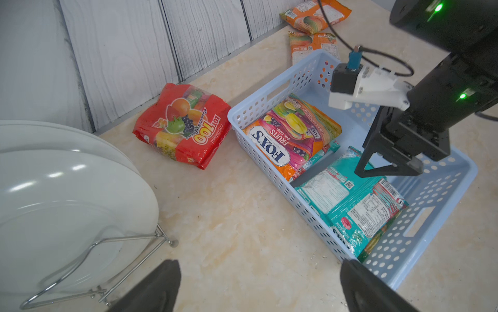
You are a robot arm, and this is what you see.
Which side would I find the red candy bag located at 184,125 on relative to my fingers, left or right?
Left.

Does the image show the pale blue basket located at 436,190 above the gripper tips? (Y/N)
Y.

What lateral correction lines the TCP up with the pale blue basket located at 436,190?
Right by 11.7 inches.

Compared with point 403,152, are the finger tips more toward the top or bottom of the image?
Bottom.

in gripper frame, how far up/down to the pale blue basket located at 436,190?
Down by 2.9 inches.

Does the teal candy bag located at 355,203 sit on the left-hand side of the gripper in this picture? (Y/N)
N.

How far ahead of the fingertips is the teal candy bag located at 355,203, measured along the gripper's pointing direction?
6.1 inches.

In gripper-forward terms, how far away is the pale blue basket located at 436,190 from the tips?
6.9 inches.

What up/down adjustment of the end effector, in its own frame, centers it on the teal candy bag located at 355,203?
Down by 3.3 inches.

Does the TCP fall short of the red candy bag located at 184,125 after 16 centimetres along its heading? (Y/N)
Y.

